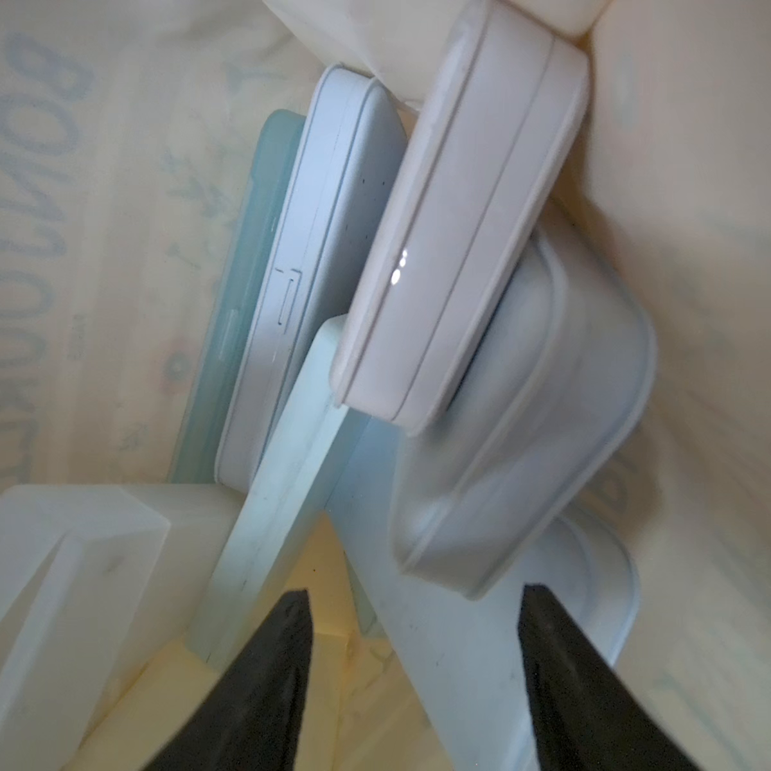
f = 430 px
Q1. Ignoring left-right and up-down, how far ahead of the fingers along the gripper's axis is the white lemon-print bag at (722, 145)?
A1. No white lemon-print bag in view.

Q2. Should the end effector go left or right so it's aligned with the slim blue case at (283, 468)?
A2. Left.

